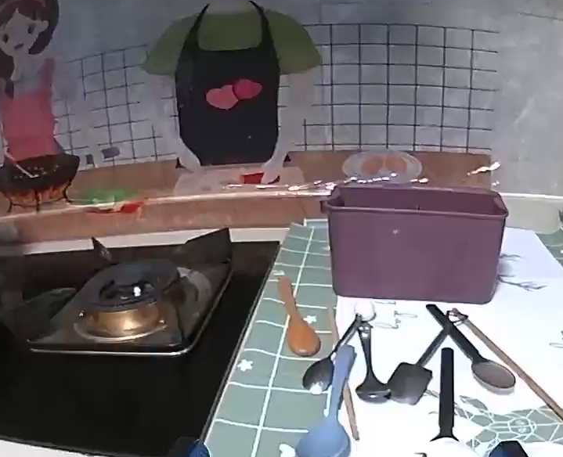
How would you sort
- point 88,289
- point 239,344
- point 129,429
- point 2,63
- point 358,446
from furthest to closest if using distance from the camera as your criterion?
1. point 2,63
2. point 88,289
3. point 239,344
4. point 129,429
5. point 358,446

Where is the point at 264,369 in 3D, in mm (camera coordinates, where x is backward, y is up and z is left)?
(-410, -123, 16)

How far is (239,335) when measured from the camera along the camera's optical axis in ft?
1.524

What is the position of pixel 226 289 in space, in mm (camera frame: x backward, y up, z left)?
(-561, -71, 65)

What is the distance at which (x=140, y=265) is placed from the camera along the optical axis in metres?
0.576

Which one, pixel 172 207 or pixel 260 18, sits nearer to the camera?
pixel 260 18

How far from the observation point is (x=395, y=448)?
0.309 meters

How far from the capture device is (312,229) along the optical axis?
0.735 meters

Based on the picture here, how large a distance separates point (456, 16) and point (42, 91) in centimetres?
68.2

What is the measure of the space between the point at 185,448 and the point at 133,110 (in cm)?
73.0

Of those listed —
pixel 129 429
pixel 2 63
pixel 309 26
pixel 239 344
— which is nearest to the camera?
pixel 129 429

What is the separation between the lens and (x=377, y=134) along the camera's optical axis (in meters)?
0.708

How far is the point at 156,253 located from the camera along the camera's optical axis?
26.83 inches

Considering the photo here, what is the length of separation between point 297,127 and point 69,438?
53.5 cm

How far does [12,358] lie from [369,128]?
22.33 inches

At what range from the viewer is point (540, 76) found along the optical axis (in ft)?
2.068

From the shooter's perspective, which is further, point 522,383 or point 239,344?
point 239,344

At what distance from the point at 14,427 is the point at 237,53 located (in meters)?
0.575

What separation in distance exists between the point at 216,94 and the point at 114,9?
0.765 ft

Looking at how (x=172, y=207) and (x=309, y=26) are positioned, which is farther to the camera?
(x=172, y=207)

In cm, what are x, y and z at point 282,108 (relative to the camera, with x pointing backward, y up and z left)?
(-71.7, 18.3, 0.2)

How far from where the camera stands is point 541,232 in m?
0.687

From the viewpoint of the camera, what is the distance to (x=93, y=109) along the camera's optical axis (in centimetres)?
75.9
